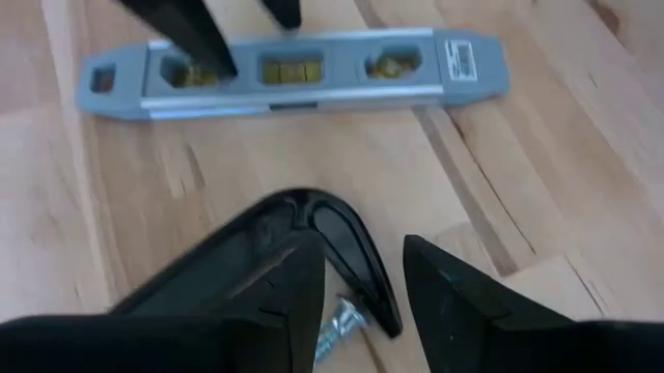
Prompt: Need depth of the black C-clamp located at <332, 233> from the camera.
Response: Around 14.9 centimetres.

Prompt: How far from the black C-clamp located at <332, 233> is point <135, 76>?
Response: 13.2 centimetres or so.

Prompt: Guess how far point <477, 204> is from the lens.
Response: 16.7 centimetres.

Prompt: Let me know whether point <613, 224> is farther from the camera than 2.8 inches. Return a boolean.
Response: True

